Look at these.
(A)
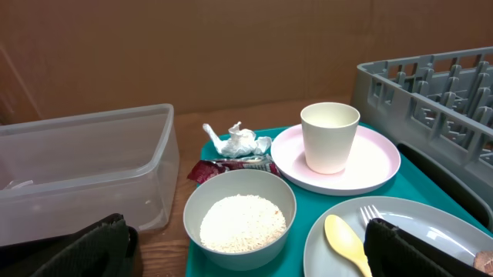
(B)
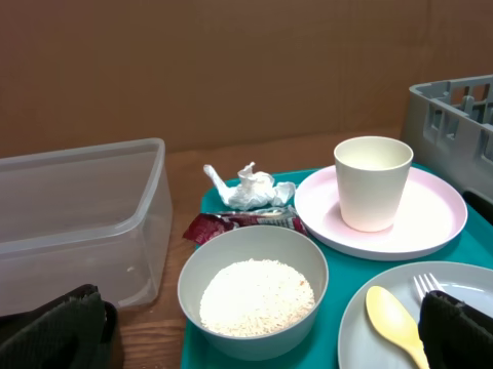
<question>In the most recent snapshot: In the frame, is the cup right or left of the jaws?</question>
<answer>Right</answer>
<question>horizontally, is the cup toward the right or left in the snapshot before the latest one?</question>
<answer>Right</answer>
